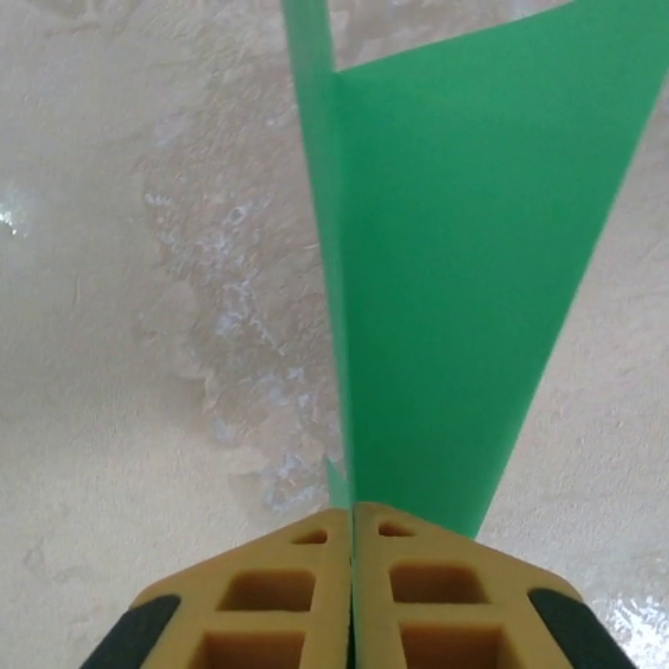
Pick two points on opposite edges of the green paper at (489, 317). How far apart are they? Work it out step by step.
Real size ≈ 18.0 cm
Edge pixels: (489, 29), (489, 502)
Apparent size = 502 - 29 = 473 px
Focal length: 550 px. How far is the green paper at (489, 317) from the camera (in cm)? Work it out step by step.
Depth = focal length · real size / apparent size = 550 · 18.0 / 473 = 20.9 cm
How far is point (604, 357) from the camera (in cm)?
19.3
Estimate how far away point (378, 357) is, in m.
0.203
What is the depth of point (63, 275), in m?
0.212
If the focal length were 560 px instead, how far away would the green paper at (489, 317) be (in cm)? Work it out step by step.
Depth = focal length · real size / apparent size = 560 · 18.0 / 473 = 21.3 cm
